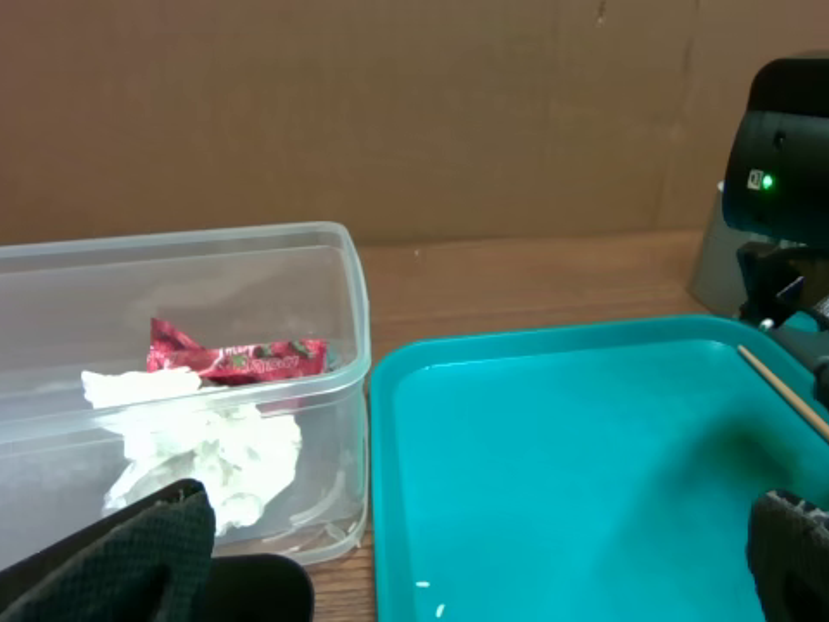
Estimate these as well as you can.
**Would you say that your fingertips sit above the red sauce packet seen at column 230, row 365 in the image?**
no

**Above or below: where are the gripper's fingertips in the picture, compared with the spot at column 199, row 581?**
above

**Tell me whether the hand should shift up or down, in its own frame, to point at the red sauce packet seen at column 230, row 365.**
down

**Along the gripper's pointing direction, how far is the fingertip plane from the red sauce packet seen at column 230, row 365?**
about 0.222m

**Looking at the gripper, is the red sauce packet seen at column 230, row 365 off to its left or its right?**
left

